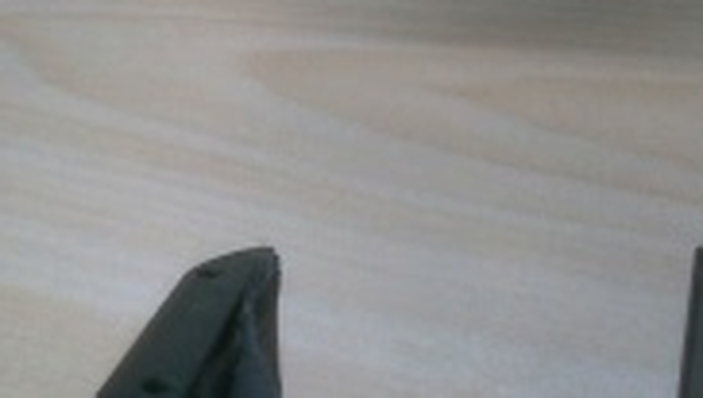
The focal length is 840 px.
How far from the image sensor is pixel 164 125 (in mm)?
194

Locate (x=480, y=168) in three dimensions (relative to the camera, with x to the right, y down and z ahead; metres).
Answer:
(0.026, -0.006, 0.164)

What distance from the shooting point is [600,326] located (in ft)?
0.460

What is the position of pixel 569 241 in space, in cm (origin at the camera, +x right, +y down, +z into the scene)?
(4.0, 0.8, 15.0)

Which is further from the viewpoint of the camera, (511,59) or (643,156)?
(511,59)

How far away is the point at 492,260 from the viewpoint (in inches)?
6.01

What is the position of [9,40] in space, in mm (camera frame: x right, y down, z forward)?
(-88, -41, 225)

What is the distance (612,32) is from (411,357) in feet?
0.259

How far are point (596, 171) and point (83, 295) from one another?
4.18 inches

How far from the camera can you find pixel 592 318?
0.141 m

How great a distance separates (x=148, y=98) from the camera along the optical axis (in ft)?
0.655

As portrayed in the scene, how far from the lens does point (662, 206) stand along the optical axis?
0.485ft

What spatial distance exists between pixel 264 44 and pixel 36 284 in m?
0.073

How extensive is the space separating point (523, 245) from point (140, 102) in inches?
3.86

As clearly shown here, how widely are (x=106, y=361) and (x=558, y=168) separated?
0.095 meters

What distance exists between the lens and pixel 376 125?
17.6cm

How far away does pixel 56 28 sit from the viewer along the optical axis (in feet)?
0.729

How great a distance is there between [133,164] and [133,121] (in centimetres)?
1.2

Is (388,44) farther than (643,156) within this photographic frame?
Yes

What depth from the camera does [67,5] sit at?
22.6 cm
